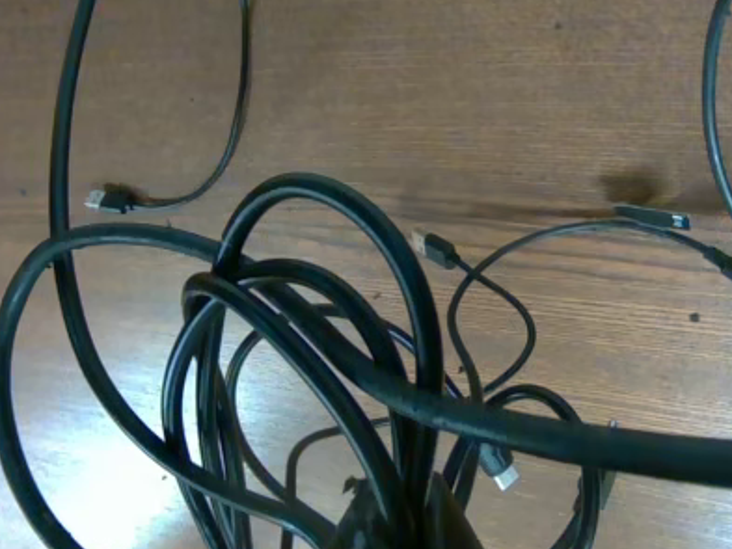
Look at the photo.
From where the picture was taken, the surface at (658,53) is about 27.1 centimeters away.
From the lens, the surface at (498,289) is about 32.3 centimeters away.
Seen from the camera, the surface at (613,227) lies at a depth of 29.2 centimeters.
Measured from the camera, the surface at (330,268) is 36.4 centimeters away.
